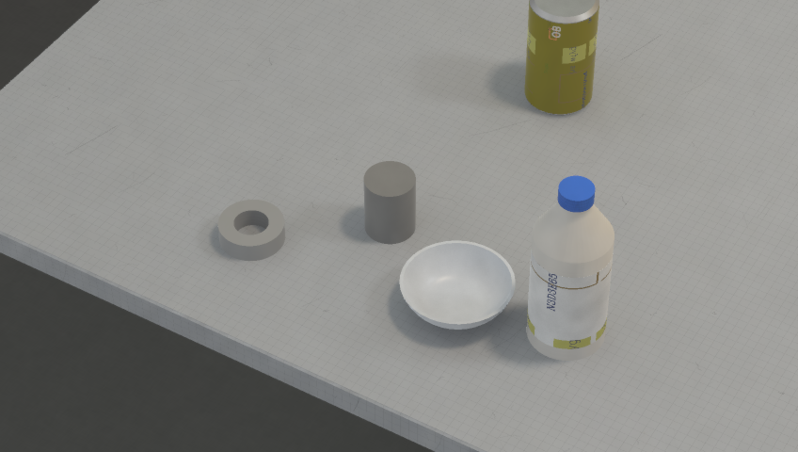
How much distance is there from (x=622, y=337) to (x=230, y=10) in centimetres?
58.3

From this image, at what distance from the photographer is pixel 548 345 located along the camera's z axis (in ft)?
6.00

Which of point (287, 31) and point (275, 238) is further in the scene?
point (287, 31)

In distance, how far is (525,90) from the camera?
2071 millimetres

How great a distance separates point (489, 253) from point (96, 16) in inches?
21.13

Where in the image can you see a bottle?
(570,274)

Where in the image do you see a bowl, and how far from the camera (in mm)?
(457, 283), 1895 mm

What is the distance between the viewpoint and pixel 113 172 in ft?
6.58

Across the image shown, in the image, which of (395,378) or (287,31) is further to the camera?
(287,31)

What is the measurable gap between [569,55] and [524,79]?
0.10m

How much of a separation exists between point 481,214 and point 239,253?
0.23m

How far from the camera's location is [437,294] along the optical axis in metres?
1.89

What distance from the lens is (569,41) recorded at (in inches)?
78.41

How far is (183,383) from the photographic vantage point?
2974 mm

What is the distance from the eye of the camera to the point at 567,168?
2.01 metres

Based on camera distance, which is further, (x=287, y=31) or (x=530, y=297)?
(x=287, y=31)

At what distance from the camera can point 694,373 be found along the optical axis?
1.82 meters

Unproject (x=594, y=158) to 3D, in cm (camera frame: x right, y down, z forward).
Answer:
(18.5, -6.4, 201.7)

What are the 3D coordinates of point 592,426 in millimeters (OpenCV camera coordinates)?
(162, 168, 1783)
